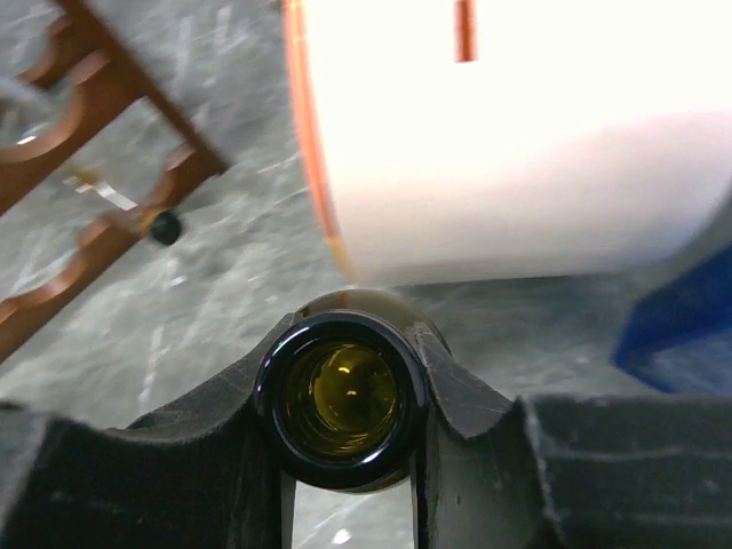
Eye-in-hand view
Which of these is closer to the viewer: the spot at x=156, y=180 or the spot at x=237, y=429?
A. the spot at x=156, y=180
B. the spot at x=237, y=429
B.

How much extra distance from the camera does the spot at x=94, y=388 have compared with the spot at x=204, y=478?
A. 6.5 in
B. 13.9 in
B.

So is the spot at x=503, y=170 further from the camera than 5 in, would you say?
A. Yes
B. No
A.

